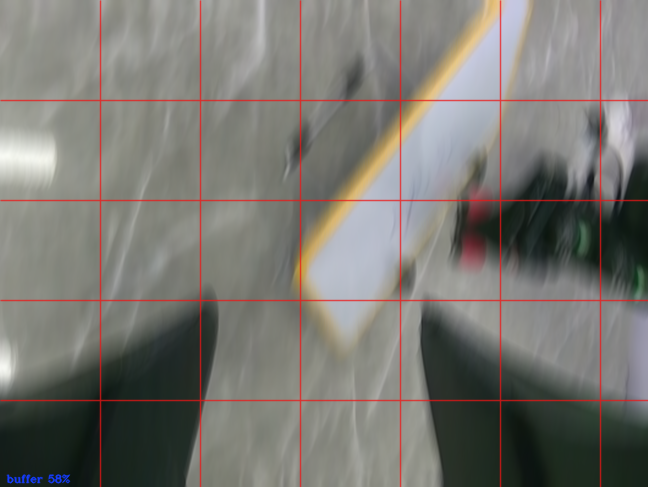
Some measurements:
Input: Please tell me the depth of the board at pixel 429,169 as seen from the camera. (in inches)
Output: 15 in
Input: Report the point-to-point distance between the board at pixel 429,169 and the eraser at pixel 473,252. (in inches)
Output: 7 in
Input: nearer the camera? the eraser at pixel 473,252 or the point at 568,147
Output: the eraser at pixel 473,252
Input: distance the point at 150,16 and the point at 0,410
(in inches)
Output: 15 in
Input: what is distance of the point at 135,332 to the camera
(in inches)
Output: 15 in
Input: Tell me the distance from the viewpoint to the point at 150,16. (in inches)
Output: 15 in
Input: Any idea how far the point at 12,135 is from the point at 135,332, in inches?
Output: 6 in
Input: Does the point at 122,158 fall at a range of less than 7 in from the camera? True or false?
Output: false
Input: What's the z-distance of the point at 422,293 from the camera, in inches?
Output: 20 in
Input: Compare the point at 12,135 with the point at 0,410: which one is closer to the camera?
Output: the point at 0,410
